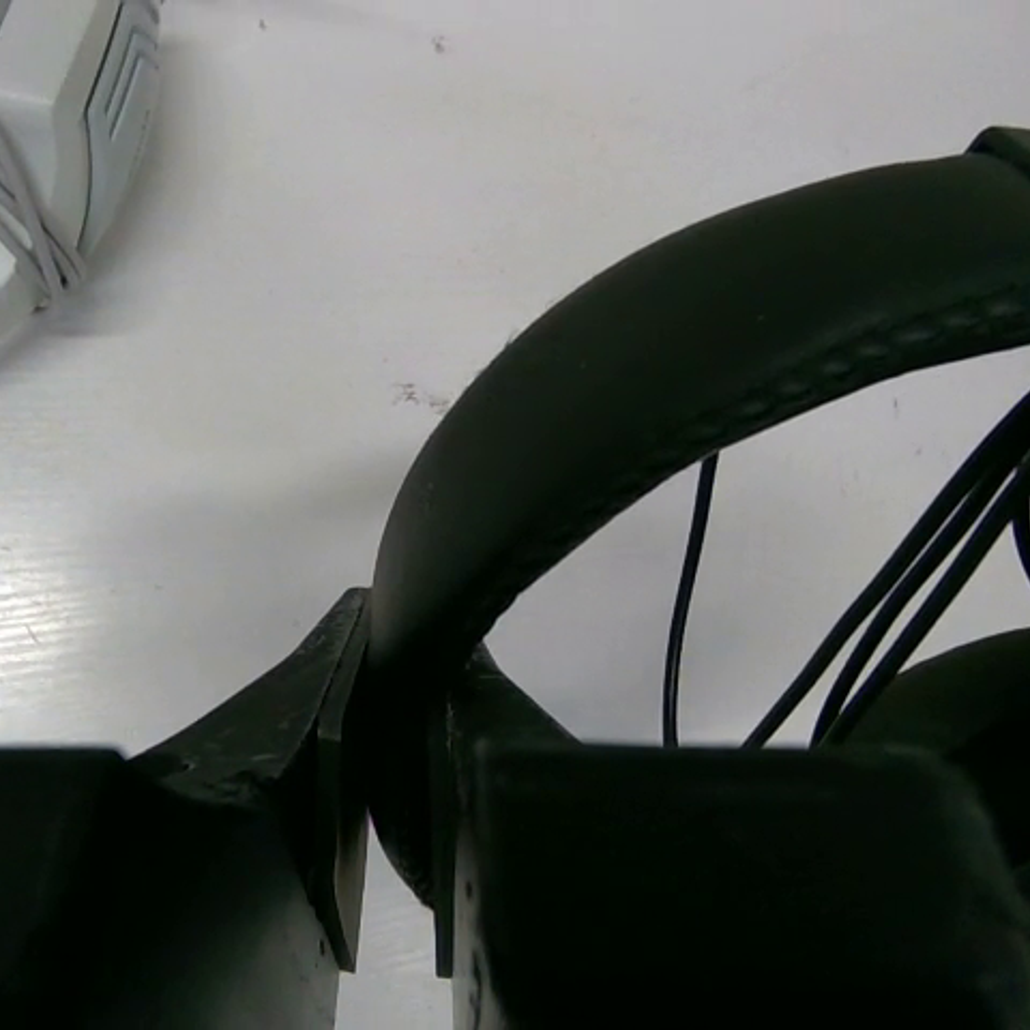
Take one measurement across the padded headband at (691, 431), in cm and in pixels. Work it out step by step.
Actual size ≈ 9.2 cm
Opposite edges: (374, 704), (1005, 163)
Size in pixels = √((1005 - 374)² + (704 - 163)²) = 831 px
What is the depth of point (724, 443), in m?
0.083
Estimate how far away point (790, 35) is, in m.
0.467
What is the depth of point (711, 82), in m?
0.443
